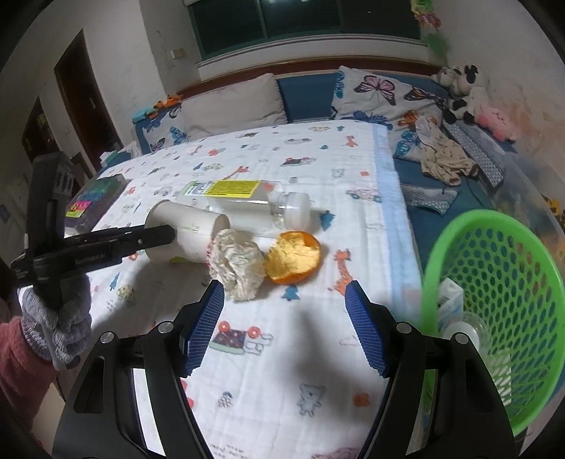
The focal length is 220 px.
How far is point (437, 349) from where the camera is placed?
6.1cm

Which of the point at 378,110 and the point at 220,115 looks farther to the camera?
the point at 220,115

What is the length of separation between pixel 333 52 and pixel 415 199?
1.459m

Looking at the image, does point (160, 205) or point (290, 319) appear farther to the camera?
point (160, 205)

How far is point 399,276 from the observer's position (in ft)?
0.579

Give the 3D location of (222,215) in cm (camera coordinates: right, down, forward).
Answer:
(-6.2, -1.2, 21.3)

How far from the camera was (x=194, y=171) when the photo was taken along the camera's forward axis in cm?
41.1

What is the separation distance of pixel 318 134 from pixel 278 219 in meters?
0.277

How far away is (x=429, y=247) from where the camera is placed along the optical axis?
504 millimetres

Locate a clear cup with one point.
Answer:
[470, 330]

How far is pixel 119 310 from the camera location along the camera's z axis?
0.661 feet

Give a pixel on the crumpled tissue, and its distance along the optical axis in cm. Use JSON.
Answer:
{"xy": [237, 265], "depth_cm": 16.8}

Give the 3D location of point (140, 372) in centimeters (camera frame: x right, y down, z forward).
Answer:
(-14.4, 14.6, 14.6)

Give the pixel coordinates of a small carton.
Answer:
[450, 300]

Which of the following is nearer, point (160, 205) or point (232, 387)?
point (232, 387)

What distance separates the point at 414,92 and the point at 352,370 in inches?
46.77

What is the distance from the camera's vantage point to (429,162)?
0.728 meters

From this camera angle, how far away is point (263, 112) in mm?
1017

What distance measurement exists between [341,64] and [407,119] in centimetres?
62.8

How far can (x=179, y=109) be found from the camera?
3.635ft
